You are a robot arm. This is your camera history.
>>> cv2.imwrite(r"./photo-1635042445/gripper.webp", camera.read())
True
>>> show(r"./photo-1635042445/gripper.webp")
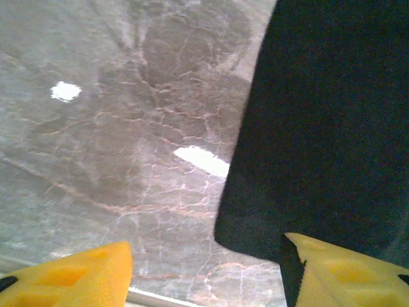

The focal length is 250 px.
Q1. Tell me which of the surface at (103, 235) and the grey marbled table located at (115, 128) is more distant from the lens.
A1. The surface at (103, 235)

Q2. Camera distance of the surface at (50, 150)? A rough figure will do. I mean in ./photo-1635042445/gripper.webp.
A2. 0.09m

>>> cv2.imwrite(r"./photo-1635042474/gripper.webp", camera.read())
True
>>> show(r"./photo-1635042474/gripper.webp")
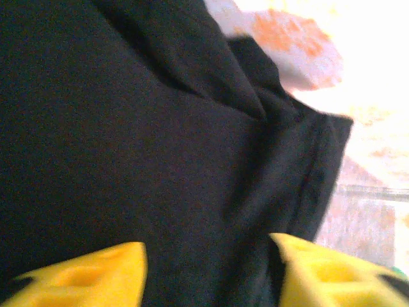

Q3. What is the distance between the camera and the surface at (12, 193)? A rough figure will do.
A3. 0.07m

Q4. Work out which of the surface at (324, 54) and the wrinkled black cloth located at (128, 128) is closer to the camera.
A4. The wrinkled black cloth located at (128, 128)

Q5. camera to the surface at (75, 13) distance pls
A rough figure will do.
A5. 0.09m

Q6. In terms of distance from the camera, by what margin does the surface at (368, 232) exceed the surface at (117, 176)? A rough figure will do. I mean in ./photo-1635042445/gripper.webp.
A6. 0.03m

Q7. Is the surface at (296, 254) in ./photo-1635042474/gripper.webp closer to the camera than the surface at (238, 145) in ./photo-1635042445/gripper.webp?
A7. Yep

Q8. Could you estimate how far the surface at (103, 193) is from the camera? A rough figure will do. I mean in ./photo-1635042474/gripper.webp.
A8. 0.09m

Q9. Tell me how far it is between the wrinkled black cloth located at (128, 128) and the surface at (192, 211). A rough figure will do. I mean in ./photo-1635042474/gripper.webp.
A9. 0.05m

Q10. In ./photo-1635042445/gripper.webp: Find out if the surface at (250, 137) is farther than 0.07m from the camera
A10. Yep

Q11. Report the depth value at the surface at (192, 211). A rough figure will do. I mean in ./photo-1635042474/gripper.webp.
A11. 0.12m

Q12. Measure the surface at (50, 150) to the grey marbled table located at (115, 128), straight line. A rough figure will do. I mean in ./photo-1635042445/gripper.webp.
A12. 0.03m

